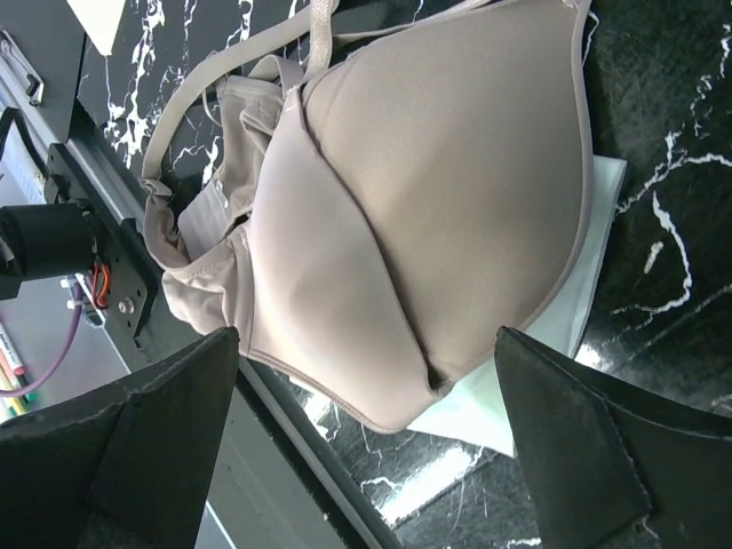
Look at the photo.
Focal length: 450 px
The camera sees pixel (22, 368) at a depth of 630 mm.
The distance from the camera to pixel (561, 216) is 154 mm.
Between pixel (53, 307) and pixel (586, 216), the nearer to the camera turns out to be pixel (586, 216).
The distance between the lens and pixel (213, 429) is 124 mm.
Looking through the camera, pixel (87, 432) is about 70 mm away.
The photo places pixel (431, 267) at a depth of 171 mm.
